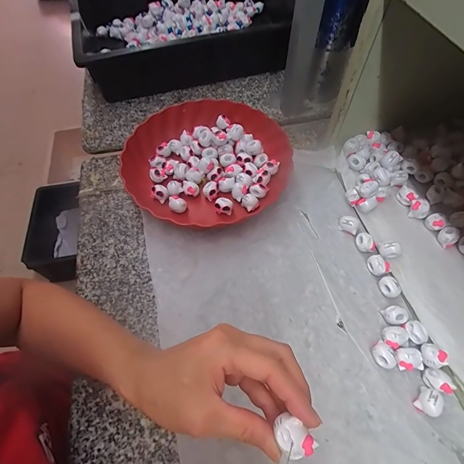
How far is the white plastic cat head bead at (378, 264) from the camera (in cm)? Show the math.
Endpoints: (366, 265), (389, 265)
Actual size ≈ 3.0 cm
Apparent size = 389 - 366 = 23 px
Focal length ≈ 290 px
Distance = focal length · actual size / apparent size = 290 · 3.0 / 23 = 37.8 cm
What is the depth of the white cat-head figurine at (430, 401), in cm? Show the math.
Endpoints: (414, 400), (441, 413)
Actual size ≈ 3.0 cm
Apparent size = √((441 - 414)² + (413 - 400)²) = 30 px
Distance = focal length · actual size / apparent size = 290 · 3.0 / 30 = 29.0 cm
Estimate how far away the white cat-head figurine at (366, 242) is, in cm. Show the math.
Endpoints: (365, 232), (365, 252)
Actual size ≈ 2.8 cm
Apparent size = 252 - 232 = 20 px
Distance = focal length · actual size / apparent size = 290 · 2.8 / 20 = 40.6 cm
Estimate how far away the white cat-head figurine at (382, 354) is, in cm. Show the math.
Endpoints: (373, 345), (394, 367)
Actual size ≈ 3.3 cm
Apparent size = √((394 - 373)² + (367 - 345)²) = 30 px
Distance = focal length · actual size / apparent size = 290 · 3.3 / 30 = 31.9 cm
